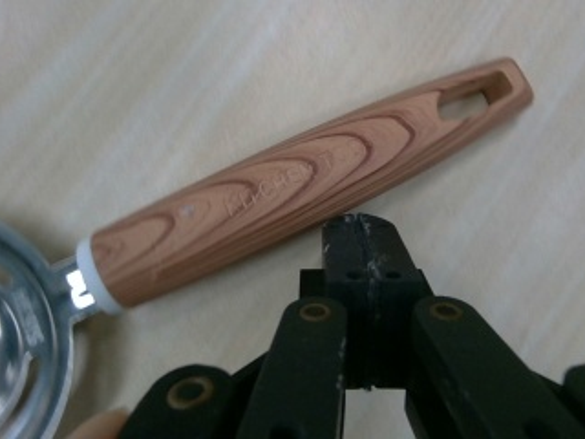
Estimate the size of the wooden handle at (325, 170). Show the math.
Actual span ~ 12.8 cm
Opposite edges: (99, 274), (525, 80)
Span in the image = sqrt((525 - 99)**2 + (274 - 80)**2) = 468 px
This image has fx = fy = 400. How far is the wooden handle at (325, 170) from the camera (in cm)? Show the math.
Depth = focal length * actual span / span in the image = 400 * 12.8 / 468 = 10.9 cm
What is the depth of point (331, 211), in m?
0.097
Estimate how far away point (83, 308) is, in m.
0.106
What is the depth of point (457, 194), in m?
0.119
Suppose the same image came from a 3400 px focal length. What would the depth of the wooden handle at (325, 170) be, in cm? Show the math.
Depth = focal length * actual span / span in the image = 3400 * 12.8 / 468 = 93.0 cm
